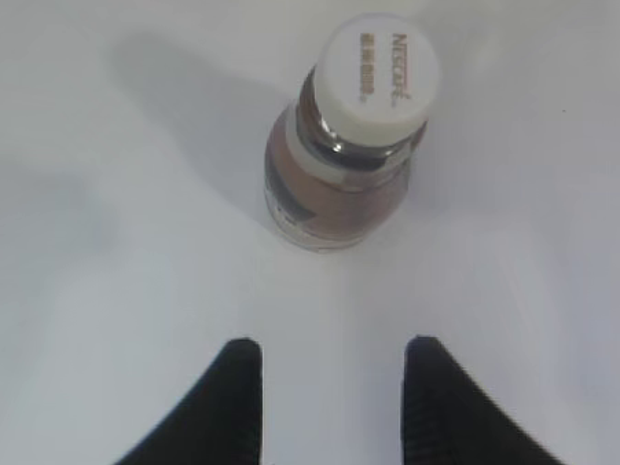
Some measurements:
Q1. Would the coffee bottle at pixel [353, 135] be more than 30 centimeters from the camera in this shot? Format: JSON
A1. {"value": false}

Q2. If I'm looking through this camera, how far away is point [190, 432], in cm? Format: JSON
A2. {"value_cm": 8.7}

Q3. closer one? point [307, 174] / point [96, 165]
Format: JSON
A3. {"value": "point [307, 174]"}

Q4. Checking: how far is point [311, 391] from my camera right now, in cm? Format: JSON
A4. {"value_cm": 31.7}

Q5. If I'm looking through this camera, how far away is point [440, 293], in cm? Format: JSON
A5. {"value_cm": 32.8}

Q6. If you measured straight from the coffee bottle at pixel [353, 135] to point [118, 207] with a ruler, what would you get, in cm? Format: JSON
A6. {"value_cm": 18.1}

Q7. i need the depth for point [118, 207]
Use cm. Format: JSON
A7. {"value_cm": 32.4}

